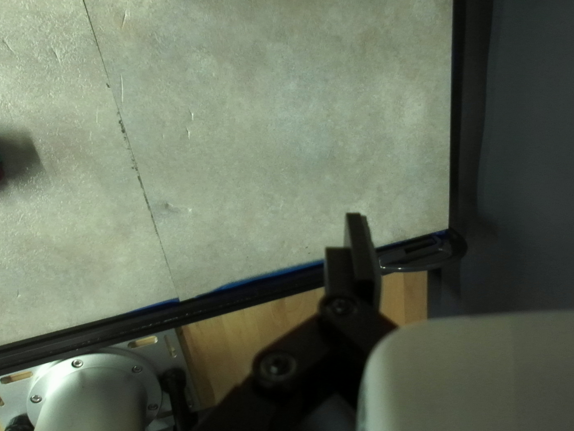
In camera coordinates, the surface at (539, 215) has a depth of 425 mm.
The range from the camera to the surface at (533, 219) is 433 mm.
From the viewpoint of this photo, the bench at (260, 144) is 392 mm away.
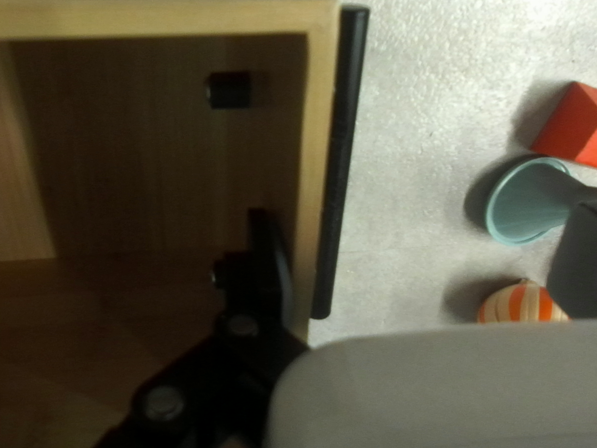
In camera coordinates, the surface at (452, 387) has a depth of 77 mm.
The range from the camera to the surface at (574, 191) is 286 mm.
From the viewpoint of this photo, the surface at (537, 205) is 303 mm away.
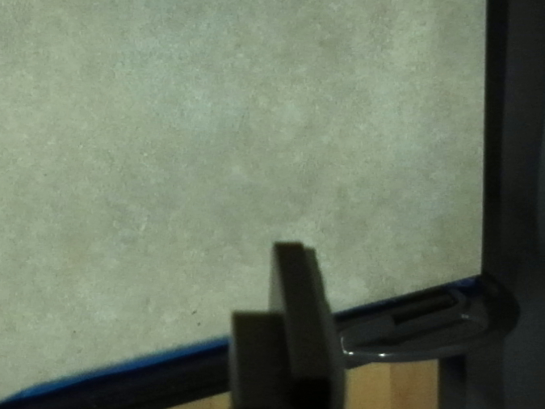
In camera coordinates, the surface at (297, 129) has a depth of 428 mm.
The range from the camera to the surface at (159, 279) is 430 mm.
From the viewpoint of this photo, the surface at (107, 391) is 428 mm away.
